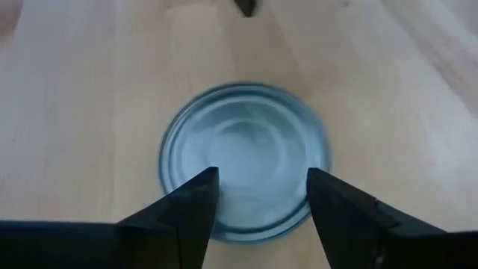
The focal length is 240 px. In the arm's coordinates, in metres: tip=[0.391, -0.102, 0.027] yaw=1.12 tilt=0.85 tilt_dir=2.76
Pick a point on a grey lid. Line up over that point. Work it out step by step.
Grey lid: at (245, 171)
Where the gripper would land: (263, 182)
Gap right in the picture ≈ -0.009 m
Gap up in the picture ≈ 0.005 m
Picture right, in the arm's axes = (cos(yaw), sin(yaw)) = (cos(1.12), sin(1.12)) = (0.436, 0.900)
Picture up, in the arm's axes = (-sin(yaw), cos(yaw)) = (-0.900, 0.436)
Move = gap right · picture right + gap up · picture up = -0.009 · (0.436, 0.900) + 0.005 · (-0.900, 0.436) = (-0.008, -0.006) m
Goal = tip + move = (0.391, -0.102) + (-0.008, -0.006) = (0.383, -0.108) m
Distance to move = √((-0.008)² + (-0.006)²) = 0.010 m
Already lined up (within 0.02 m)? 0.010 < 0.02, so yes
